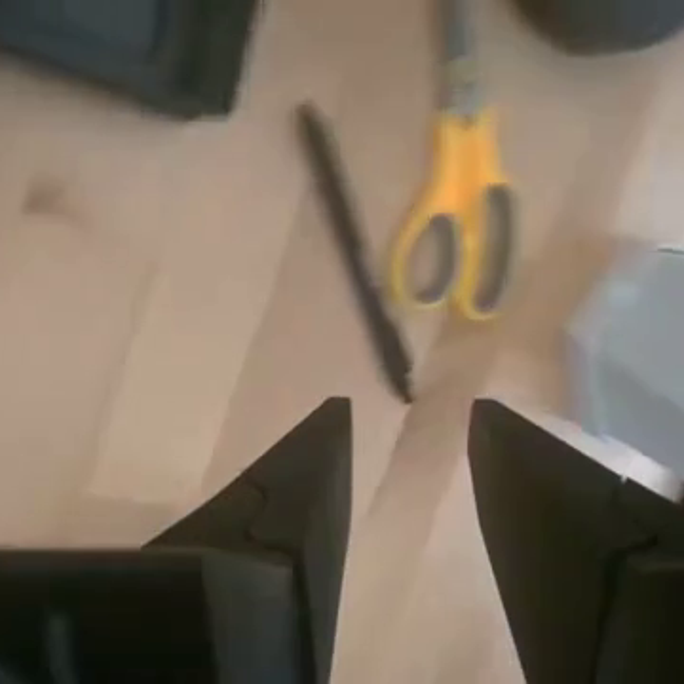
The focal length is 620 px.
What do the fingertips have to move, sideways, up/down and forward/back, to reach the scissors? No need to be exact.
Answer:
Right: 39 mm, up: 9 mm, forward: 192 mm.
